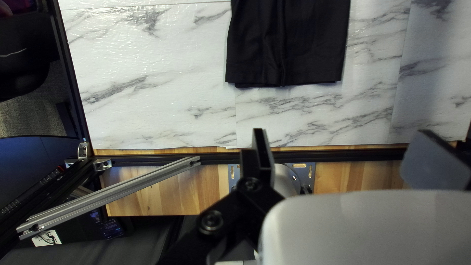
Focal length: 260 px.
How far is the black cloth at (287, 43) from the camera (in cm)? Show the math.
Actual size ≈ 20.8 cm
Opposite edges: (227, 43), (345, 43)
Size in pixels = 345 − 227 = 118 px
Distance from the camera = focal length × actual size ÷ size in pixels = 260 × 20.8 ÷ 118 = 45.8 cm
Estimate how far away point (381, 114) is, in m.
0.508
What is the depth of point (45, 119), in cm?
149.2
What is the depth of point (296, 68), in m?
0.474
